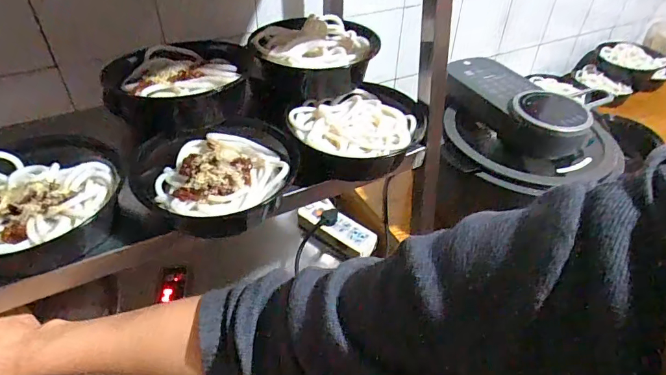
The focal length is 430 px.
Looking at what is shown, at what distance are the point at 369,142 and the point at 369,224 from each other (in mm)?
354

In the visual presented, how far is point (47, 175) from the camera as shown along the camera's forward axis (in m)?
0.44

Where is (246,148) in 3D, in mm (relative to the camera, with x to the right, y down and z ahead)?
(-100, -45, 496)

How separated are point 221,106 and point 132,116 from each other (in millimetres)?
101

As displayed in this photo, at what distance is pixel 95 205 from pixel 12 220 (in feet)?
0.22

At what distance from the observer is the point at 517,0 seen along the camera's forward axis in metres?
1.02

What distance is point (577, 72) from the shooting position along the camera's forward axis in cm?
123.4

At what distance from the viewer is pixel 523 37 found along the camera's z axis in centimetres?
110.5

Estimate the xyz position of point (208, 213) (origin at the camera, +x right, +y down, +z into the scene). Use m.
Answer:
(-0.124, 0.025, 0.422)

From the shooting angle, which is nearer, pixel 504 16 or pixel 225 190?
pixel 225 190

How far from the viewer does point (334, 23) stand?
0.60 metres

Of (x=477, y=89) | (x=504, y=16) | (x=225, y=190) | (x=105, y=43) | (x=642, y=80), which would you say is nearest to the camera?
(x=225, y=190)

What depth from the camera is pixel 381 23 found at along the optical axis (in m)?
0.90

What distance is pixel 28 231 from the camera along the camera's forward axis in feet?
1.26

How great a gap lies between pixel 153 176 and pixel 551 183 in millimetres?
556

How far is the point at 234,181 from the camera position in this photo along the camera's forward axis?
1.477ft

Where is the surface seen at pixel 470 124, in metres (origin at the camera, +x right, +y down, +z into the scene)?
(0.243, -0.112, 0.752)

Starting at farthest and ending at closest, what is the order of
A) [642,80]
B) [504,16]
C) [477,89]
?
1. [642,80]
2. [504,16]
3. [477,89]

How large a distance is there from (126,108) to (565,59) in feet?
4.04

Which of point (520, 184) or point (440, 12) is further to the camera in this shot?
point (520, 184)

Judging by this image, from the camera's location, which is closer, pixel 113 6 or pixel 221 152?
pixel 221 152

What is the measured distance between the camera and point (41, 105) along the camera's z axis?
63.1 cm

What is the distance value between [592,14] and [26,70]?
4.349 feet
